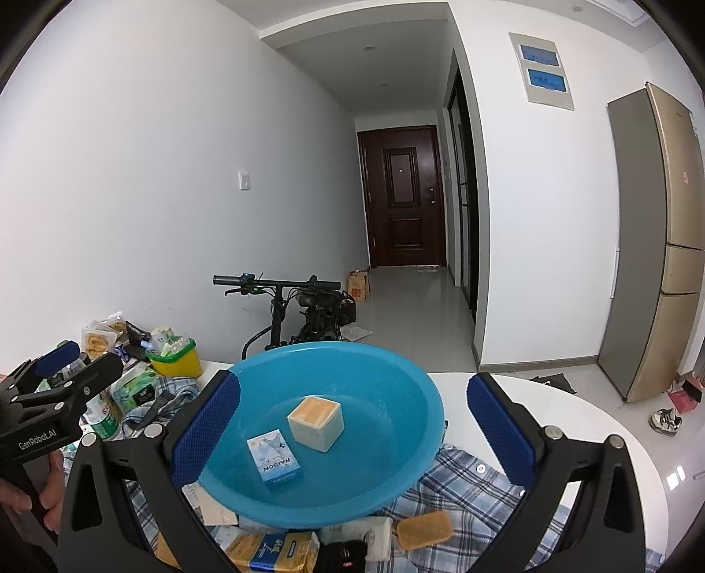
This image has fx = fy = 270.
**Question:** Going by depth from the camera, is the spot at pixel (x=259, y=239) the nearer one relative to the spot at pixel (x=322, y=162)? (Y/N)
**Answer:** Y

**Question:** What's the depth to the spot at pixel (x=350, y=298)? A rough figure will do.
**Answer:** 8 ft

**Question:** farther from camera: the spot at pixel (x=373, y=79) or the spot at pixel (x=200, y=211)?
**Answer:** The spot at pixel (x=373, y=79)

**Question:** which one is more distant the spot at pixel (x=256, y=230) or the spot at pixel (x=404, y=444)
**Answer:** The spot at pixel (x=256, y=230)

